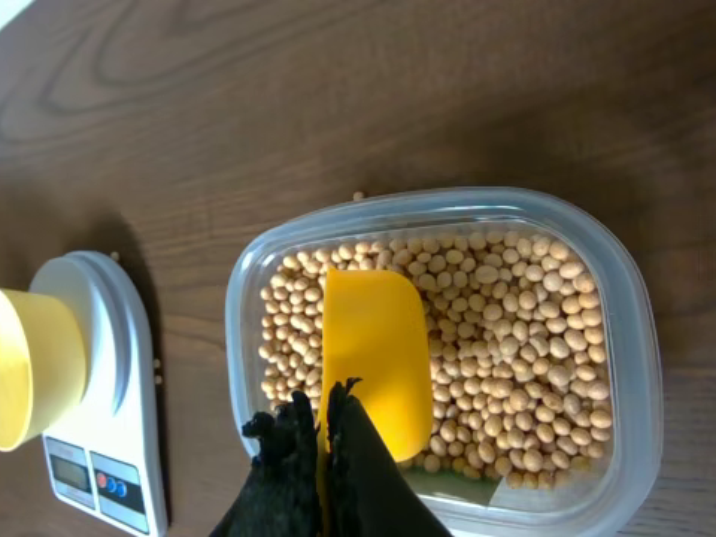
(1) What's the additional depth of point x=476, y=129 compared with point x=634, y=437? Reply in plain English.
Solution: Something like 0.094 m.
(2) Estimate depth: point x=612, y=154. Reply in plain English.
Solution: Maybe 0.208 m.
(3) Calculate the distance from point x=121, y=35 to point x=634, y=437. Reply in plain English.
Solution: Estimated: 0.423 m.
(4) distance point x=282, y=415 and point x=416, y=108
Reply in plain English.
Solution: Looks like 0.201 m.
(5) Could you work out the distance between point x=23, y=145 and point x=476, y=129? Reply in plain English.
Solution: approx 0.461 m
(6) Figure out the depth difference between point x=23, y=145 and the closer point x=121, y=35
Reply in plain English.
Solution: Looks like 0.089 m.
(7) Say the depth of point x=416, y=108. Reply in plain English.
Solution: It's about 0.249 m away.
